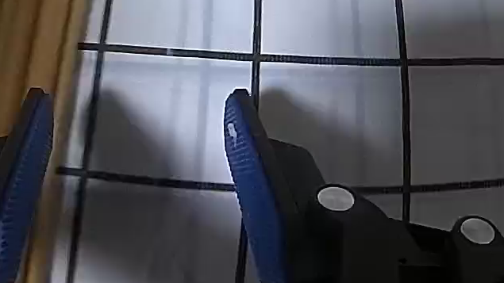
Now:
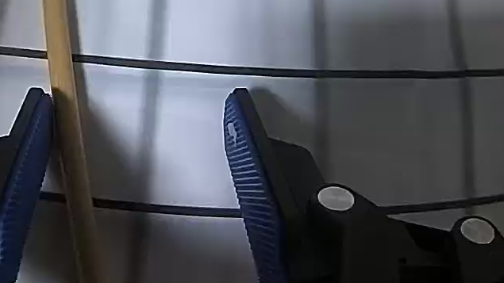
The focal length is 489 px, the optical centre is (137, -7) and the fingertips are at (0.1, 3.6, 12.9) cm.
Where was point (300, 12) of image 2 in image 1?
[384, 7]
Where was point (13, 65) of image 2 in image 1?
[123, 61]
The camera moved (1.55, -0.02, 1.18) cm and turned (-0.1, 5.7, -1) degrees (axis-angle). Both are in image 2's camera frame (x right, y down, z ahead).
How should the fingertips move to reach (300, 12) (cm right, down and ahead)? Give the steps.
Same point in image 1: (384, 7)
Lens distortion: too large to triangulate
Depth by eye ≈ 13.7 cm
Right of the camera = (x - centre x) × depth / focal length = (300 - 137) × 13.7 / 489 = 4.6 cm
Down from the camera = (y - centre y) × depth / focal length = (12 - (-7)) × 13.7 / 489 = 0.5 cm
From the fingertips = (right, down, depth) - fingertips = (4.6, 0.5, 13.7) - (0.1, 3.6, 12.9) = (4.5, -3.1, 0.8) cm
Would the fingertips close on that exact spot? no
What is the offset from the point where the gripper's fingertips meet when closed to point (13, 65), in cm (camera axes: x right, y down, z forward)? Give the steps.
Same point in image 1: (123, 61)
Lens distortion: small
With the camera's turn undone = (123, 61) rotated by (0.1, -5.7, 1) degrees = (73, 60)
Shift in x = 73 - 13 = 60 px
Pixels from centre = 73 - 137 = -64 px
Depth = (focal length × move right - pixels from centre × move ahead) / shift = (489 × 1.55 - (-64) × 1.18) / 60 = (757.95 - (-75.52)) / 60 = 833.47 / 60 = 13.9 cm
Right of the camera ≈ -3.7 cm
Down from the camera ≈ 2.1 cm
From the fingertips = (right, down, depth) - fingertips = (-3.7, 2.1, 13.9) - (0.1, 3.6, 12.9) = (-3.8, -1.5, 1.0) cm
Would the fingertips close on that exact spot? maybe
